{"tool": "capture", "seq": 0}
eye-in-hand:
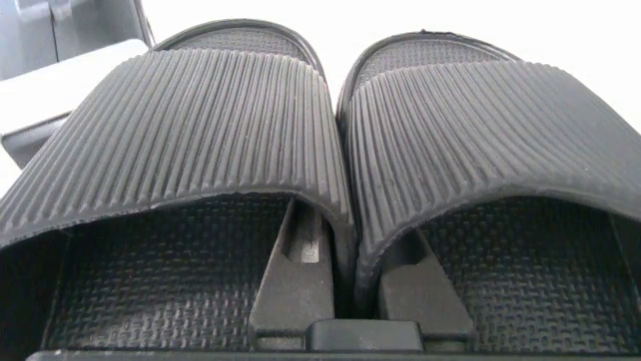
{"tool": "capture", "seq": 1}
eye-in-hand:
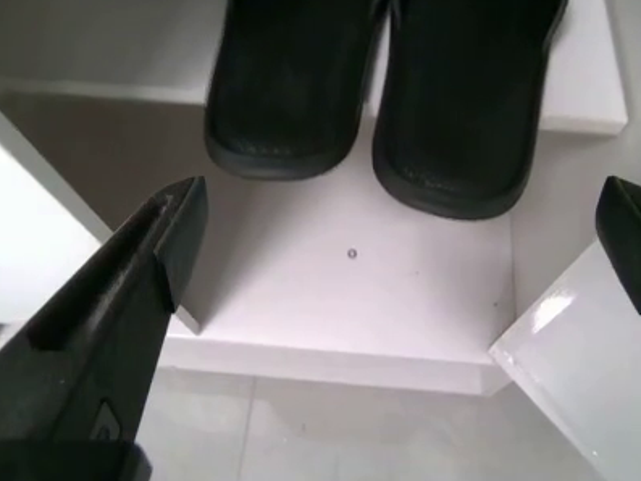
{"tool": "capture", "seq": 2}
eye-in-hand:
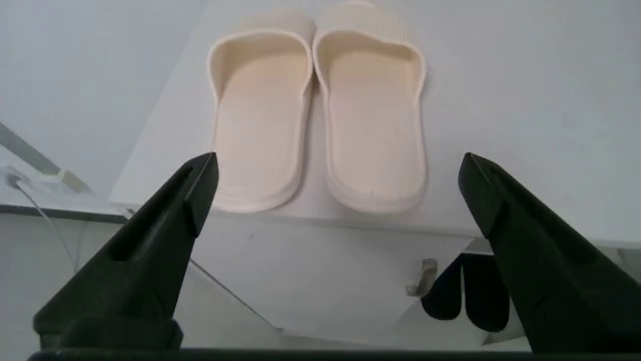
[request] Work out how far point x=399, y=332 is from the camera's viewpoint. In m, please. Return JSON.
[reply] {"answer_m": 0.759}
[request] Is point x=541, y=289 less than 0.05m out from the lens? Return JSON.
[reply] {"answer": false}
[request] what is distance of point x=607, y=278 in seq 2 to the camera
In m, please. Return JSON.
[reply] {"answer_m": 0.072}
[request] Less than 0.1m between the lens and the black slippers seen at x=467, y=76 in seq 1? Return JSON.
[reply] {"answer": false}
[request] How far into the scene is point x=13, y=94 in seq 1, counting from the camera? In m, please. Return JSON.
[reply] {"answer_m": 0.294}
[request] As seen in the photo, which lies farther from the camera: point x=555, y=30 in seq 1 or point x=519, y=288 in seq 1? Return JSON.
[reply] {"answer": "point x=519, y=288 in seq 1"}
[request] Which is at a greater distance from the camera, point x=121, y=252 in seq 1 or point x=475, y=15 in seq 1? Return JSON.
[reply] {"answer": "point x=475, y=15 in seq 1"}
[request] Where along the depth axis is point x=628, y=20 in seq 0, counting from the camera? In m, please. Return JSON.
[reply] {"answer_m": 0.320}
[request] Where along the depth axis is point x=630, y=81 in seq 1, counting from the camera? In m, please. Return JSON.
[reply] {"answer_m": 0.228}
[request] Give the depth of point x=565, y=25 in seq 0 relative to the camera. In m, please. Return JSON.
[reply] {"answer_m": 0.329}
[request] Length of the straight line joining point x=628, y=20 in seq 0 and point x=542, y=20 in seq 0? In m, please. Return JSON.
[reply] {"answer_m": 0.076}
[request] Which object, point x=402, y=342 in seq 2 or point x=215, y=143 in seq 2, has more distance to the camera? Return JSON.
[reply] {"answer": "point x=402, y=342 in seq 2"}
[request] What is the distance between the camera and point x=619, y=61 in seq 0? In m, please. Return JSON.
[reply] {"answer_m": 0.311}
